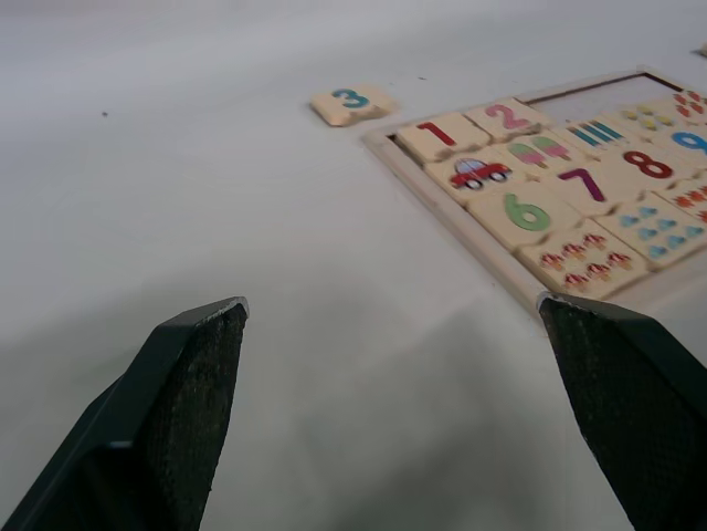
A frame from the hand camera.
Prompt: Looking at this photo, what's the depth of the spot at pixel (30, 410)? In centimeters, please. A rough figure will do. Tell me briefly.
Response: From the viewpoint of this photo, the spot at pixel (30, 410) is 11cm away.

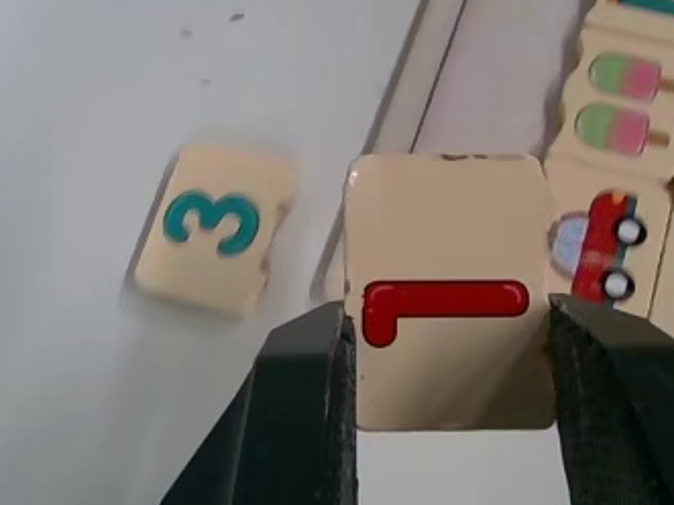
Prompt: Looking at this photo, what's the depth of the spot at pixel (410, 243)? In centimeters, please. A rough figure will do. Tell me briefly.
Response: From the viewpoint of this photo, the spot at pixel (410, 243) is 10cm away.

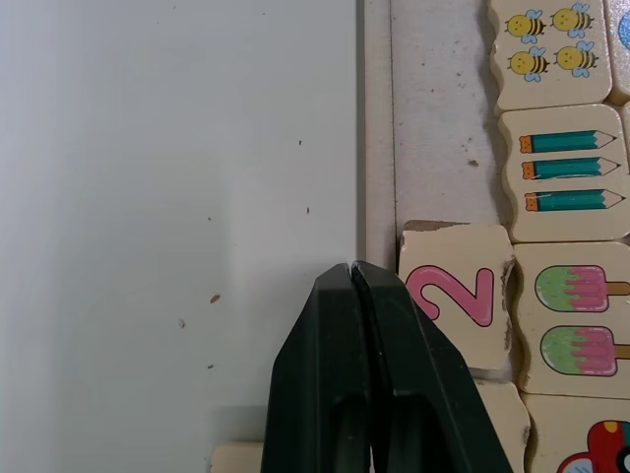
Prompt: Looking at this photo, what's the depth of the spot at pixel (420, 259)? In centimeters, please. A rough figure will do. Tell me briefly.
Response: From the viewpoint of this photo, the spot at pixel (420, 259) is 10cm away.

